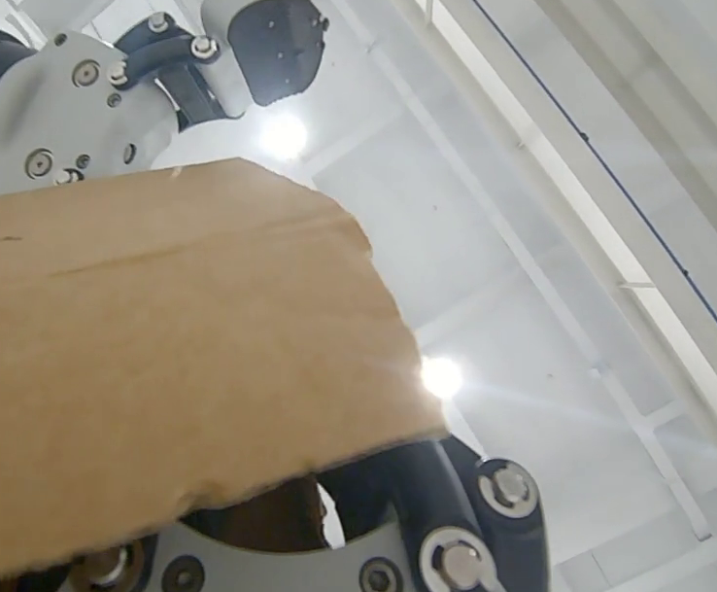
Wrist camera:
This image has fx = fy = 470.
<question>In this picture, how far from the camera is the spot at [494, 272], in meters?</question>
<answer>4.98 m</answer>
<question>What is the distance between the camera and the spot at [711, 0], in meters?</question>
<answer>3.84 m</answer>
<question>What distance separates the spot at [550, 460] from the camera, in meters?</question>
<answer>4.72 m</answer>
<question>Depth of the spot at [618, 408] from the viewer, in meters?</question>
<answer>4.65 m</answer>
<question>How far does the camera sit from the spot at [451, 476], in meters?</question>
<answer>0.08 m</answer>
